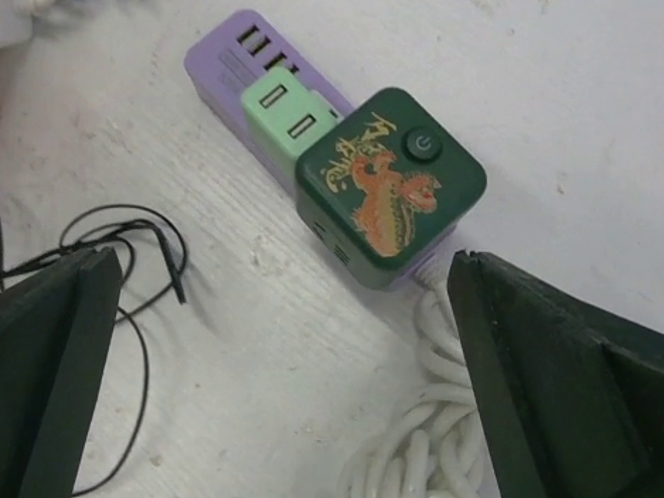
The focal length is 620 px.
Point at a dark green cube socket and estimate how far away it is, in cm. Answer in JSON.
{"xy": [390, 178], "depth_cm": 22.7}
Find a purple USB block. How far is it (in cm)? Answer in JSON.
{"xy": [244, 47], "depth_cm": 31.5}
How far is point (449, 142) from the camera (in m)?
0.232
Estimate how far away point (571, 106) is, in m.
0.324
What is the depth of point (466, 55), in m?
0.337
